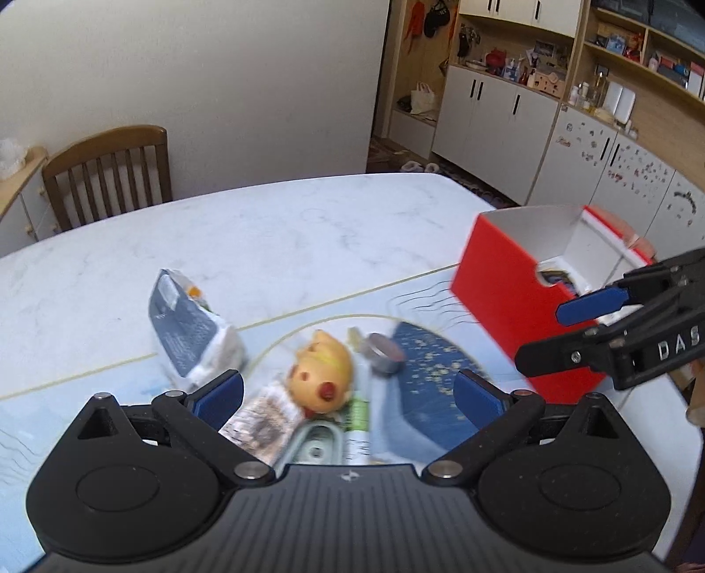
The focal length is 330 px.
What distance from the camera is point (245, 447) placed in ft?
0.690

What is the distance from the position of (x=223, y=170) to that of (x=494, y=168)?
184.1cm

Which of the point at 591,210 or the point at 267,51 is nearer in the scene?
the point at 591,210

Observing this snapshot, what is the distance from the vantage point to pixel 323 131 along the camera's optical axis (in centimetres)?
121.5

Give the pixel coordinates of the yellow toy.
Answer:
[324,373]

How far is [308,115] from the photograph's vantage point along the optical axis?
1.132m

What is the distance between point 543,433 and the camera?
0.080m

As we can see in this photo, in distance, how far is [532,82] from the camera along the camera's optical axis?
167.6cm

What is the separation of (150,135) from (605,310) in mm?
1106

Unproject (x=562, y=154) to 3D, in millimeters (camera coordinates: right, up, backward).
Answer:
(1296, 843, -1569)

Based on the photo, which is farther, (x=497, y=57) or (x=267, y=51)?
(x=497, y=57)

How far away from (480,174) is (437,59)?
113.4 centimetres

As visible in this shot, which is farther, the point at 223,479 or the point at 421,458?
the point at 421,458

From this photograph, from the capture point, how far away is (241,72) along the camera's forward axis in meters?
0.888

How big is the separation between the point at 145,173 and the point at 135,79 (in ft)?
1.072

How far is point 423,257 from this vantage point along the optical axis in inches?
17.20

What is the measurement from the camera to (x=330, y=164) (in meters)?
1.334

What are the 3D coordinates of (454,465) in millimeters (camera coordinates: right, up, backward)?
(22, -36, -60)
